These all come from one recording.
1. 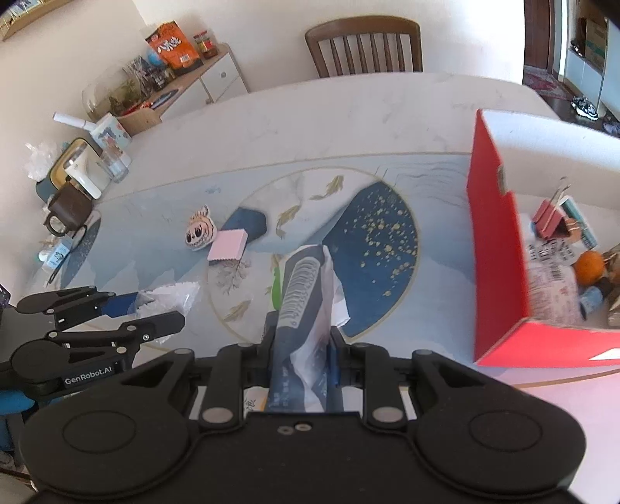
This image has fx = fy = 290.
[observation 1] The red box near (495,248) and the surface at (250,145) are 17 in apart.
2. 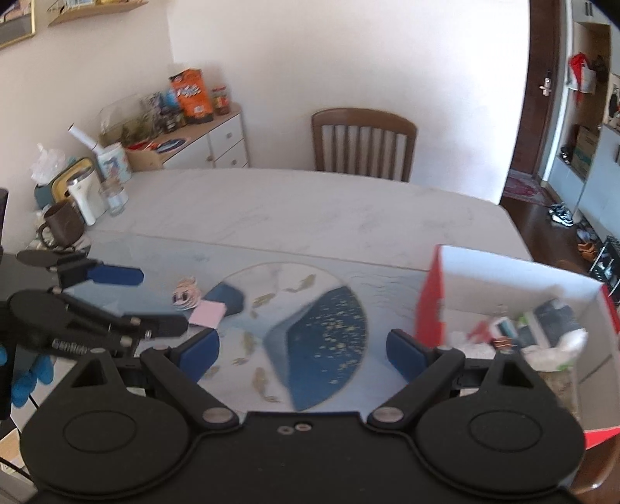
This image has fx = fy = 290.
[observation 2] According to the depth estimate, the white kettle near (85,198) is 22 in from the camera.
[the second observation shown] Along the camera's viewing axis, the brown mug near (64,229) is 21 in out.
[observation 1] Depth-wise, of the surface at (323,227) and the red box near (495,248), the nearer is the red box near (495,248).
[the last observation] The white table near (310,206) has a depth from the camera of 23 in.
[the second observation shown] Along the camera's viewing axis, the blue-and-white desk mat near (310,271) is 18 in out.
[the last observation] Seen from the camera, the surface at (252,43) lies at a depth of 39 in.
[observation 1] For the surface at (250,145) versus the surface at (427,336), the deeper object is the surface at (250,145).
